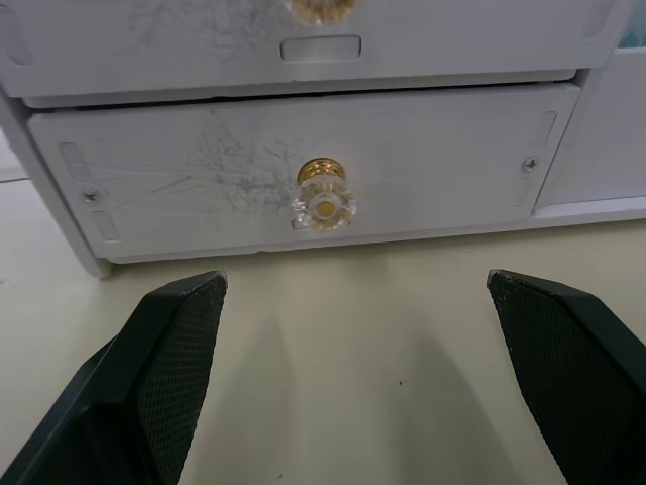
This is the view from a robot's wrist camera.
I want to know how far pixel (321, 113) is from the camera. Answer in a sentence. From where the picture was taken, pixel (321, 113) is about 4.2 in away.
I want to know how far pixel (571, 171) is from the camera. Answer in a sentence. From where the picture was taken, pixel (571, 171) is about 5.2 in away.
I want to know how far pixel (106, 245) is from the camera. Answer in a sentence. From where the picture was taken, pixel (106, 245) is about 5.0 in away.
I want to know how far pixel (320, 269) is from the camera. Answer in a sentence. From where the picture was taken, pixel (320, 269) is about 5.3 in away.
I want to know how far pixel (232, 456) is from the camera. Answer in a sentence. From where the picture was taken, pixel (232, 456) is about 3.7 in away.
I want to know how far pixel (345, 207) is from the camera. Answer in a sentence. From where the picture was taken, pixel (345, 207) is about 4.4 in away.
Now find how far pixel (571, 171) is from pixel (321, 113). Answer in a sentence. Taking depth into account, pixel (321, 113) and pixel (571, 171) are 3.5 in apart.
